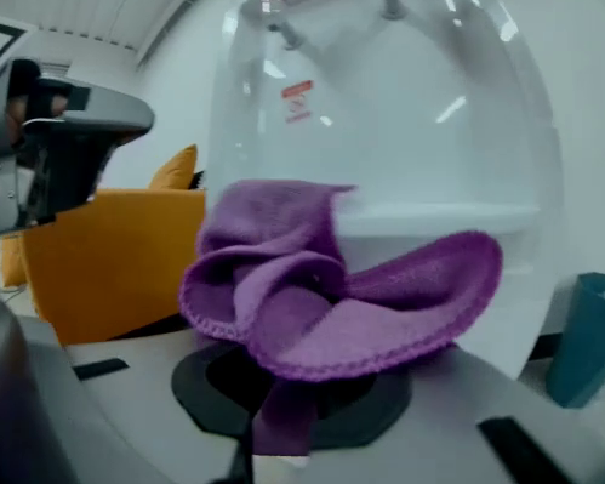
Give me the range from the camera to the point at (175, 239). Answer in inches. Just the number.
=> 19.0
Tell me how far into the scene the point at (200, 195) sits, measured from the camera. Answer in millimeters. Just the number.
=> 547
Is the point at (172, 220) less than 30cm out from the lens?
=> no
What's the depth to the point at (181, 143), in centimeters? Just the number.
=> 92.0
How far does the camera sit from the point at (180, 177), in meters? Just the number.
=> 0.578
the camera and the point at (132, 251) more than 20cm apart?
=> yes
